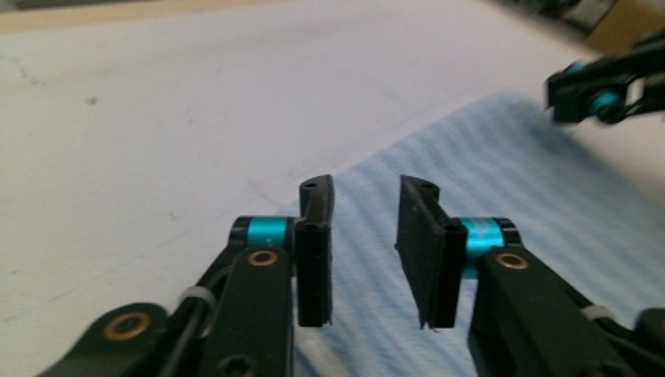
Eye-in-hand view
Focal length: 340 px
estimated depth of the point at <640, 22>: 2299 millimeters.
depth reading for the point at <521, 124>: 275 millimeters.
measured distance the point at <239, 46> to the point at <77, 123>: 135 millimeters.
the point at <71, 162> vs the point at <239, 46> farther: The point at <239, 46>.
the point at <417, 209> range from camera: 87 millimeters.
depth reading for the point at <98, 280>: 134 millimeters.
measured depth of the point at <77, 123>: 186 millimeters.
